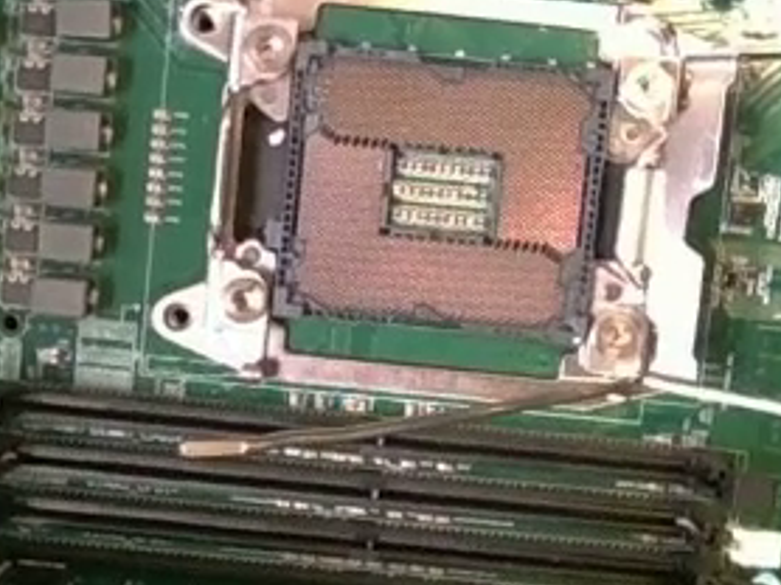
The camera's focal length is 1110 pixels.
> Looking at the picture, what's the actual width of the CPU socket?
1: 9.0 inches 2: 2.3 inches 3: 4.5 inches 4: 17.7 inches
2
